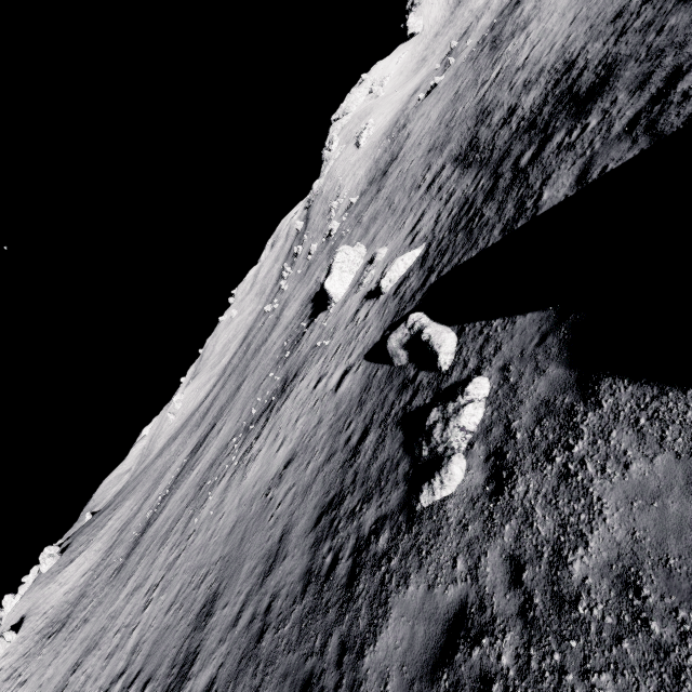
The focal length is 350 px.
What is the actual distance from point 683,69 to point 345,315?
17421mm

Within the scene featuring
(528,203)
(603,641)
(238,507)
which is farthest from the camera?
(238,507)

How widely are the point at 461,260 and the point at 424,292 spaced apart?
195cm

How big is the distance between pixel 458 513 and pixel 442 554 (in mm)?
728

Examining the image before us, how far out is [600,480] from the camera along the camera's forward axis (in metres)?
4.50

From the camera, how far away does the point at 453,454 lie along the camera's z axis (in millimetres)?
6922

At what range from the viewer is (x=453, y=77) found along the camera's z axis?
4891cm

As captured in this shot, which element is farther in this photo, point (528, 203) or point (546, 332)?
point (528, 203)

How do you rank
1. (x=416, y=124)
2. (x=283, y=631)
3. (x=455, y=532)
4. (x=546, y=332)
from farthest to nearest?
(x=416, y=124) > (x=283, y=631) > (x=546, y=332) > (x=455, y=532)

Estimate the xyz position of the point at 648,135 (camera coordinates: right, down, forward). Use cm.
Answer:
(675, -470, 773)

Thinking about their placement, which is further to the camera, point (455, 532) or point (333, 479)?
point (333, 479)

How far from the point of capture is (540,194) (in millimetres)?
10555

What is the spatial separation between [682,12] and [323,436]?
17421 mm

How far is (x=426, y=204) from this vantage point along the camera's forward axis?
22766mm

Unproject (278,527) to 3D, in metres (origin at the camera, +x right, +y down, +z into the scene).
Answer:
(-2.47, 6.63, 12.66)

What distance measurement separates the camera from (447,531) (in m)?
6.14

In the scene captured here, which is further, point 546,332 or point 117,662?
point 117,662

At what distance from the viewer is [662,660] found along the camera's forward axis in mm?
3211

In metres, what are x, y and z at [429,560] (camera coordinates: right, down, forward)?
(1.48, 3.78, 6.10)

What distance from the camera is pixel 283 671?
7746mm

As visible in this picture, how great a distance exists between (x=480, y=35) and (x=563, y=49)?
47920 millimetres

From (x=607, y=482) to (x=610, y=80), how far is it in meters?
13.4

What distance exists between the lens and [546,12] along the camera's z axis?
26328 millimetres
